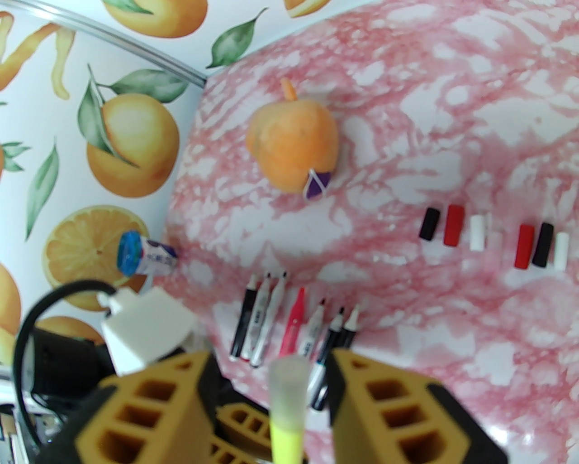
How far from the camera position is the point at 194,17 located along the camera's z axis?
54.8 cm

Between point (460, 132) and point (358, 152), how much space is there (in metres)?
0.132

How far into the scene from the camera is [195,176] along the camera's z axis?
635mm

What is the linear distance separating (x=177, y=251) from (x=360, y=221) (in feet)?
1.362

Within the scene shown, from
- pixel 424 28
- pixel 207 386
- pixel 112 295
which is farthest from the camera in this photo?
pixel 424 28

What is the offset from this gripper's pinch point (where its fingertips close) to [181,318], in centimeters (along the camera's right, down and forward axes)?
(-4.5, -0.1, 4.3)

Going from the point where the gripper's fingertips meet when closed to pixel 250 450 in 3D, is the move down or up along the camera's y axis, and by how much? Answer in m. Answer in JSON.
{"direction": "down", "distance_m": 0.102}

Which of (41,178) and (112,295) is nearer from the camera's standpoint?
(112,295)

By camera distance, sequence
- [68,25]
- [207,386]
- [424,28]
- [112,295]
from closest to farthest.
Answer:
1. [207,386]
2. [112,295]
3. [424,28]
4. [68,25]

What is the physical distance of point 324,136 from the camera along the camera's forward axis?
31.4cm

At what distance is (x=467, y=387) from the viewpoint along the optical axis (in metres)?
0.192

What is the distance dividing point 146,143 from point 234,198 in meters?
0.384

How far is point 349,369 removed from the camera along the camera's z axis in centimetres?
7.4

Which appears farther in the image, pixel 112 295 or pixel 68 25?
pixel 68 25

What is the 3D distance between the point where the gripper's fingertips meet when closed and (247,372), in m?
0.345

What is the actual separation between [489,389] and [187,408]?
0.266 metres

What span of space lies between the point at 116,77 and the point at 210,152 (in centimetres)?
36.4

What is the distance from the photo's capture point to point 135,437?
45 mm

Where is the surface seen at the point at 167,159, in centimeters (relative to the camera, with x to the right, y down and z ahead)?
(-28.3, -15.9, 77.5)

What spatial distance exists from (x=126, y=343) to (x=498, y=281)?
0.279m

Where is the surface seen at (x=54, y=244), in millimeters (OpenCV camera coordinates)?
(-521, 63, 578)

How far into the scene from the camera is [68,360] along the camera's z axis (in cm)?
16.0

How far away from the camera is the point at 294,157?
31.4 cm

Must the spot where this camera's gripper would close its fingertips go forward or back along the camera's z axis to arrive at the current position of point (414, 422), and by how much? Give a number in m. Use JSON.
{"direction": "back", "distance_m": 0.043}

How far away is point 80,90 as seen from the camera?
1.921ft

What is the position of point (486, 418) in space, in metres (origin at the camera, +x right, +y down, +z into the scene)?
(0.194, 0.181, 0.164)

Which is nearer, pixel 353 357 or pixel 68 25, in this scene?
pixel 353 357
